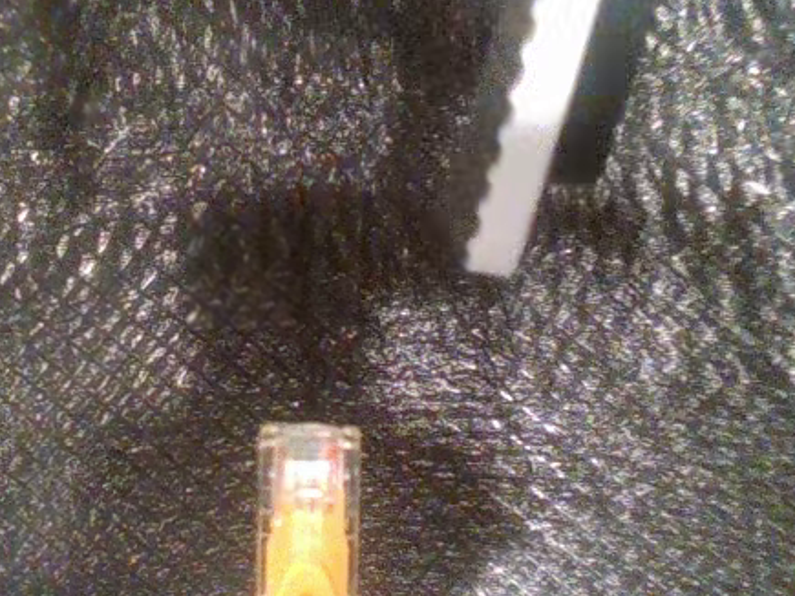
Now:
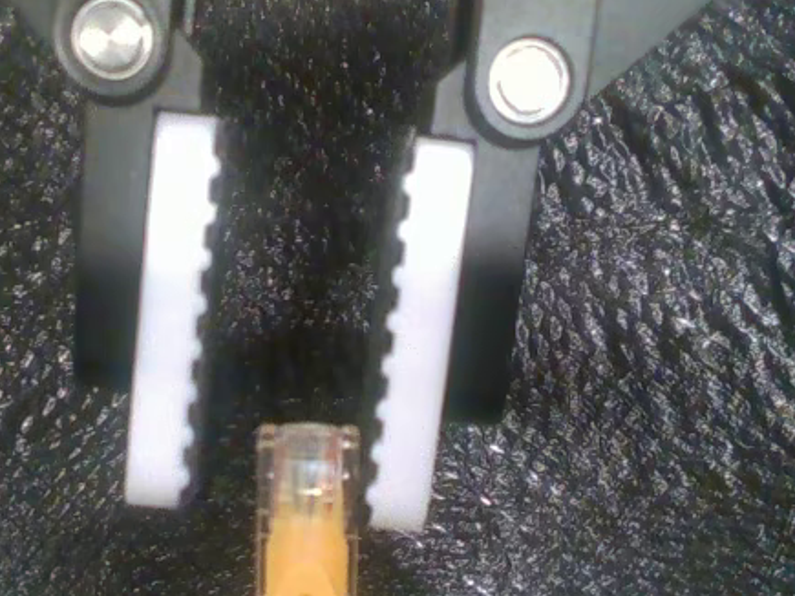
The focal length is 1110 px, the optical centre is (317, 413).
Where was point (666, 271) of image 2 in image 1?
[739, 124]
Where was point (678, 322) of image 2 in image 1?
[750, 187]
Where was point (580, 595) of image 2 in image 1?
[610, 505]
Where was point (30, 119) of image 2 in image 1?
out of view
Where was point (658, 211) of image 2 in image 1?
[735, 50]
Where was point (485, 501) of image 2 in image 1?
[505, 396]
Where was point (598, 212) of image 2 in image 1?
[662, 51]
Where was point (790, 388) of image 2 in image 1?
out of view
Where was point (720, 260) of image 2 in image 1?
out of view
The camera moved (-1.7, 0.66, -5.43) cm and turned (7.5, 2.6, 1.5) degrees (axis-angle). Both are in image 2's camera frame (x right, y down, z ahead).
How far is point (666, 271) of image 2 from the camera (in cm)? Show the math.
Match in image 1: (739, 124)
Lens distortion: small
Without the rotation = (739, 124) rotated by (-7.5, -2.6, -1.5) degrees = (667, 268)
Parallax in y = 268 − 271 = -3 px, too small to triangulate
Depth ≈ 41.3 cm
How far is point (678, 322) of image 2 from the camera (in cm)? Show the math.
Match in image 1: (750, 187)
Lens distortion: small
Without the rotation = (750, 187) rotated by (-7.5, -2.6, -1.5) degrees = (682, 327)
Parallax in y = 327 − 322 = 5 px, too small to triangulate
Depth ≈ 41.0 cm
